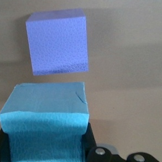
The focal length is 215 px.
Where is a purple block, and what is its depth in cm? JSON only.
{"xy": [57, 43], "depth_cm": 21.9}
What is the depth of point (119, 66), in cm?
29.2
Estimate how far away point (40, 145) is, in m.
0.139
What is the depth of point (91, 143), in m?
0.127
